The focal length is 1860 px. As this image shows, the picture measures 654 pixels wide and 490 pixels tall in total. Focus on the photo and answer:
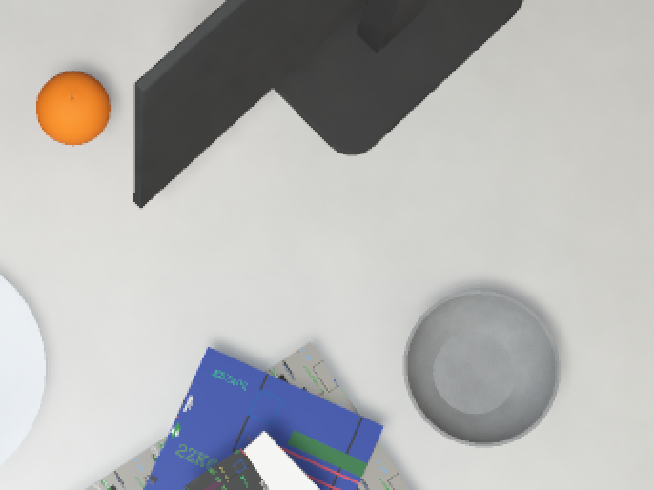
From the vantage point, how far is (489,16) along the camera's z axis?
1.578 metres

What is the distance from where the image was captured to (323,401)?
1476 millimetres

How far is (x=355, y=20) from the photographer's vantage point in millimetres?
1566

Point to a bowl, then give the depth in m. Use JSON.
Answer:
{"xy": [481, 368], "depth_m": 1.526}

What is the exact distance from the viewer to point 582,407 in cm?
153.3

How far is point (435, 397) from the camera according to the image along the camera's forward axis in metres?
1.515

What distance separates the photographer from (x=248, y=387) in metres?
1.472

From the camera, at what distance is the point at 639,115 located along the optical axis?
1586 mm
